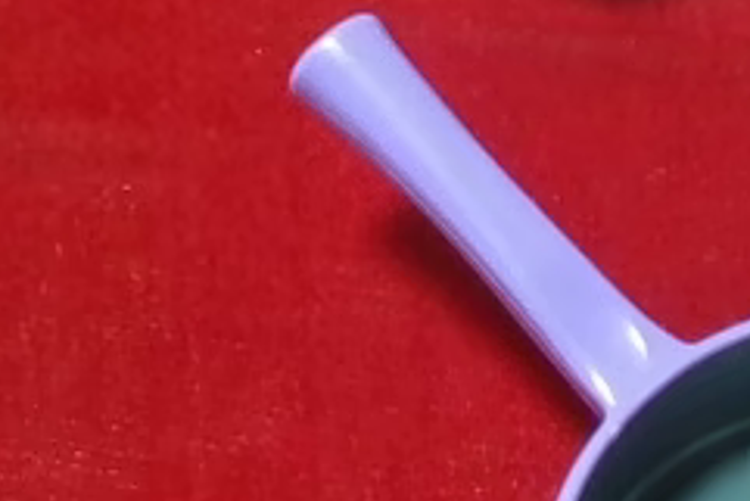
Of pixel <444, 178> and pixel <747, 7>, pixel <444, 178> is higher.
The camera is 36.0 cm above the table.
